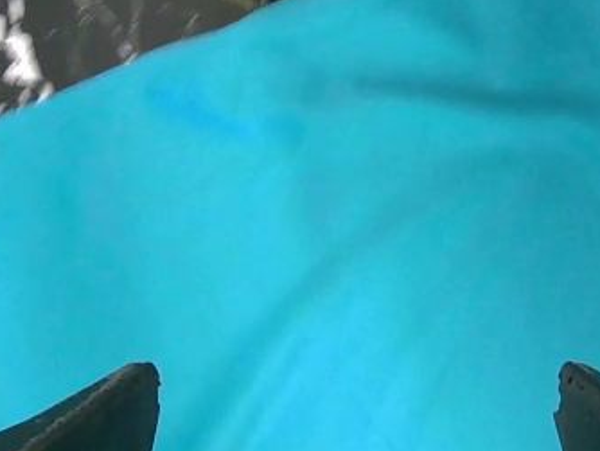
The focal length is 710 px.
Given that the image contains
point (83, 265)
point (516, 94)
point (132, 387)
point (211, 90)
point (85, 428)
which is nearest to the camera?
point (85, 428)

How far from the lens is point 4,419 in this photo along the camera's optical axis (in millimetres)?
408

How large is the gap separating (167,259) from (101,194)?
50 mm

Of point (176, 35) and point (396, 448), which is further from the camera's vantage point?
point (176, 35)

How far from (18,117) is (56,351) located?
12.7 cm

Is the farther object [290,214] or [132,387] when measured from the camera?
[290,214]

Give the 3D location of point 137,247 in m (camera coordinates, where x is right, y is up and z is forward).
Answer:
(-0.084, -0.012, 0.376)

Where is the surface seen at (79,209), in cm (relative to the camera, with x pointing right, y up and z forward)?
(-11.6, 0.8, 38.6)

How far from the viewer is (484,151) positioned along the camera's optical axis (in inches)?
12.48

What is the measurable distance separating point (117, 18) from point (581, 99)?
0.233 metres

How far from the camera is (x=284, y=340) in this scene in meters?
0.350

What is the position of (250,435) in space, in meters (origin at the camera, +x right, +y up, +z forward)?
(-0.025, -0.108, 0.357)

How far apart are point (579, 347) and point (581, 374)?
0.623 feet

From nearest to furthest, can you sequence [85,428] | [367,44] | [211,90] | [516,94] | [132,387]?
[85,428], [132,387], [516,94], [367,44], [211,90]

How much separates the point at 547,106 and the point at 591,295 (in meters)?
0.086

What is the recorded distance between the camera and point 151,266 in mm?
374

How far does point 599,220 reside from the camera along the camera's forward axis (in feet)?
0.983

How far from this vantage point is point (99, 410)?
0.389 ft

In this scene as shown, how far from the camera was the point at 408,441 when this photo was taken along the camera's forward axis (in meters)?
0.329

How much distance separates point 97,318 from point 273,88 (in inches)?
6.09

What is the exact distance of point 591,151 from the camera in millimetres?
301

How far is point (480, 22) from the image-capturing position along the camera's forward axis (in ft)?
1.037
